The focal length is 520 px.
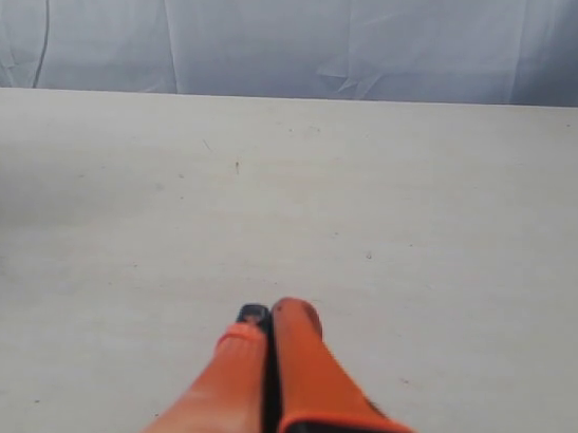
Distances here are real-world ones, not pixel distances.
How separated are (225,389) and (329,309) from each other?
293mm

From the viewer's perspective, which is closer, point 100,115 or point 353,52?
point 100,115

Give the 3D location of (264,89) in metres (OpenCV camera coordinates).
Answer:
(-0.035, -0.184, 0.746)

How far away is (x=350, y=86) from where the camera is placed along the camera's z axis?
73.8 cm

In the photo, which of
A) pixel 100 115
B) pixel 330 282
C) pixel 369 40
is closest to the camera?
pixel 330 282

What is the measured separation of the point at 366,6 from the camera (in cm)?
67.5

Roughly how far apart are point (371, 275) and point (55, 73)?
60.3 centimetres

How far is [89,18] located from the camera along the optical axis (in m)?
0.708

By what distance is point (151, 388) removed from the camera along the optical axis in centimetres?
31.3

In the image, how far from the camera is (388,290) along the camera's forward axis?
0.384 m

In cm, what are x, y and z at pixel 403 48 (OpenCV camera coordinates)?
(15.3, -22.7, 70.3)

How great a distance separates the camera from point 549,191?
1.635ft

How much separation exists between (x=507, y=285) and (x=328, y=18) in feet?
1.451

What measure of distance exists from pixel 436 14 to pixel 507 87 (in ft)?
0.478

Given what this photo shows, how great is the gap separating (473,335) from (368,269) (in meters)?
0.088

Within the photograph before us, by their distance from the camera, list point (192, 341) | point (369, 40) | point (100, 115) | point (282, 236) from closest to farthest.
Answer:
point (192, 341) → point (282, 236) → point (100, 115) → point (369, 40)

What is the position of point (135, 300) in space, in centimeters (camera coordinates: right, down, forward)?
(-10.9, 6.0, 37.1)

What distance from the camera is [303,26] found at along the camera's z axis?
0.693 m

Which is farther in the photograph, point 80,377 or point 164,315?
point 164,315

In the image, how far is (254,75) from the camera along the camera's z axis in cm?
73.5

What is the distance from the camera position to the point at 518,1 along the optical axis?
660mm

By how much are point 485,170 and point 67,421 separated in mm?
428

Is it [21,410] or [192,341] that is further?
[192,341]
